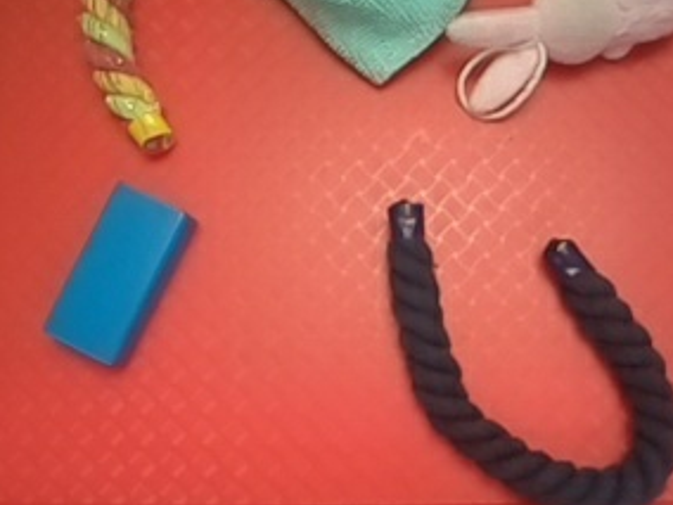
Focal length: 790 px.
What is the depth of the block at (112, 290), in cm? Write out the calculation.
Real size ≈ 6.2 cm
Edges: (79, 354), (160, 199)
Size in the image = √((160 - 79)² + (354 - 199)²) = 175 px
Depth = focal length · real size / size in the image = 790 · 6.2 / 175 = 28.0 cm
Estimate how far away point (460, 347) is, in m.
0.289
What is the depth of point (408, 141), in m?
0.293
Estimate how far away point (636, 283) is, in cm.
29.2
